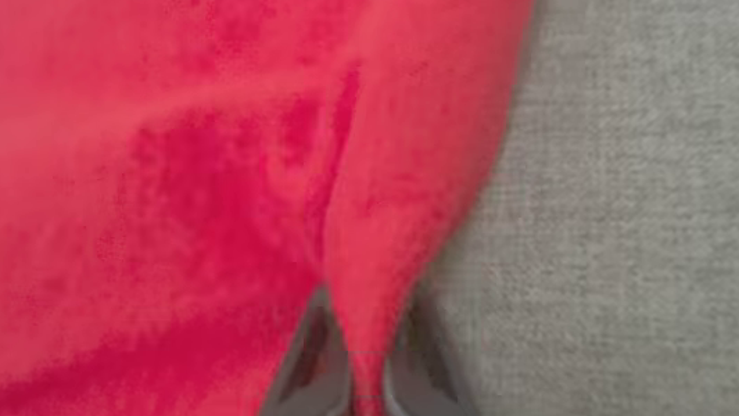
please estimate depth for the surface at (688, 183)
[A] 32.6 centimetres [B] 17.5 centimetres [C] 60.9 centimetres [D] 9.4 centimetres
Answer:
D
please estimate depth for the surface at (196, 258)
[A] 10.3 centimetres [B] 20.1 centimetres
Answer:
A
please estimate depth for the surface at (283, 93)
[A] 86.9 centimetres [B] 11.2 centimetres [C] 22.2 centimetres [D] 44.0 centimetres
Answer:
B
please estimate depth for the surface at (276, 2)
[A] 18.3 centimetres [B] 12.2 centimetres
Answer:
B
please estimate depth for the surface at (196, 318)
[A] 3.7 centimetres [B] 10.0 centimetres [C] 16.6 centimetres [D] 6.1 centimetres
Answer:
B
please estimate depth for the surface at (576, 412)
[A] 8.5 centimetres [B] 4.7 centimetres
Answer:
A
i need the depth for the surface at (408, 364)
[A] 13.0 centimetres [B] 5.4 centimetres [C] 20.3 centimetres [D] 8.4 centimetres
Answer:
D
